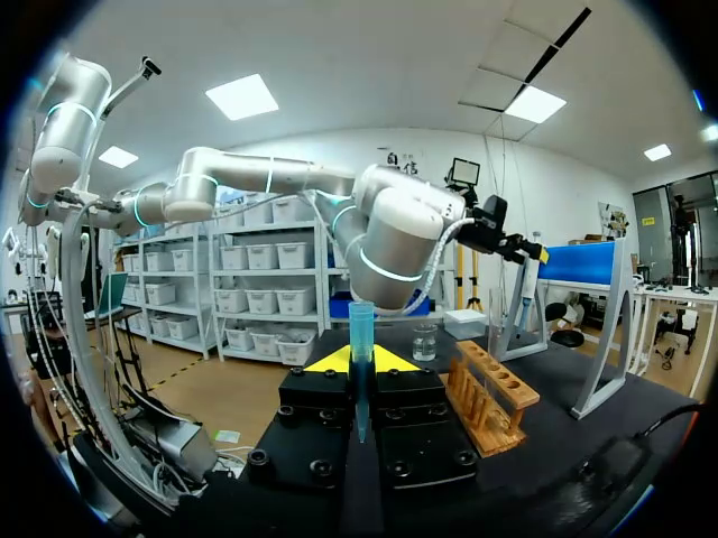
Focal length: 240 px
<question>Report the depth value at the spot at 442,284. In m, please. Return JSON.</question>
<answer>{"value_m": 2.41}</answer>
<question>Distance of the spot at 356,103 from the lens? In m, please. Return JSON.</question>
<answer>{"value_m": 2.08}</answer>
<question>Which one's nearer, the spot at 190,290 or the spot at 177,262? Return JSON.</question>
<answer>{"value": "spot at 177,262"}</answer>
<question>the depth at the spot at 398,111? In m, please. Return JSON.</question>
<answer>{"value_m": 2.22}</answer>
<question>How much distance separates the camera from the spot at 199,265? In m, please. Return JSON.</question>
<answer>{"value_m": 2.21}</answer>
<question>what is distance of the spot at 248,293 to the camera
In m, please. Return JSON.</question>
<answer>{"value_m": 2.04}</answer>
